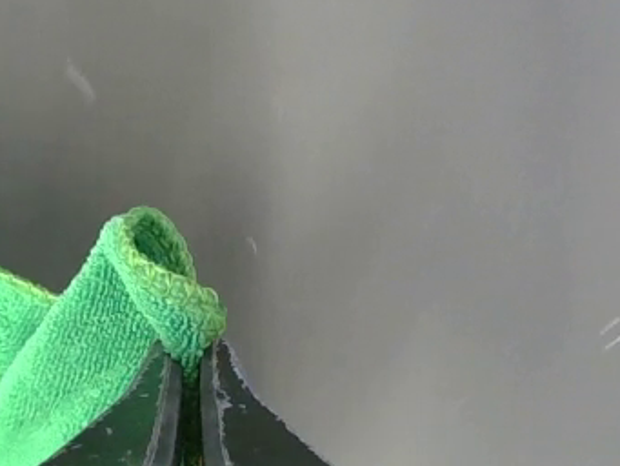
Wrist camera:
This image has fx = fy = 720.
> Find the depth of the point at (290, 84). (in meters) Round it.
0.24 m
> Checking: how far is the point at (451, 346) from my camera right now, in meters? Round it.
0.23 m
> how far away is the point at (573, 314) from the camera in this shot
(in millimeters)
234 mm
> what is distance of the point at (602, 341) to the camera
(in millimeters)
233 mm
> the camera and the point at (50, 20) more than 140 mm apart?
yes
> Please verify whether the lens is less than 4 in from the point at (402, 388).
no
